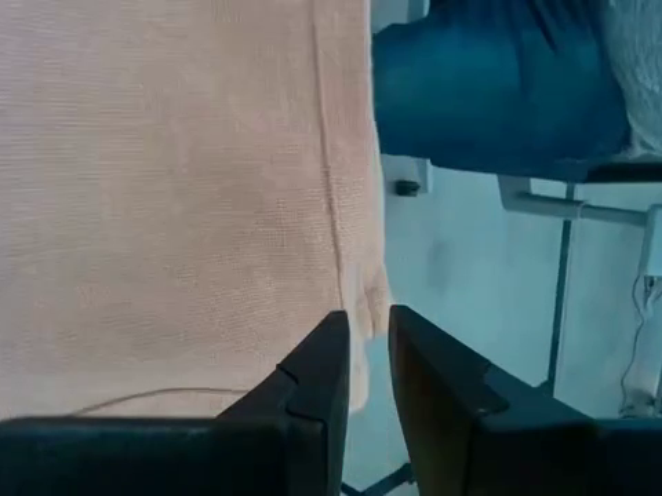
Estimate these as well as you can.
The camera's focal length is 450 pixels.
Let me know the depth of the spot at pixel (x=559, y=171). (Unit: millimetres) About 683mm.
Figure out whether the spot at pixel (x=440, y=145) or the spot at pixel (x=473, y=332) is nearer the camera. The spot at pixel (x=440, y=145).
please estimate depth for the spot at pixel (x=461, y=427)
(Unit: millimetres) About 61mm.
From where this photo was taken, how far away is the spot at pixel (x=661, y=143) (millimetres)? About 640mm.
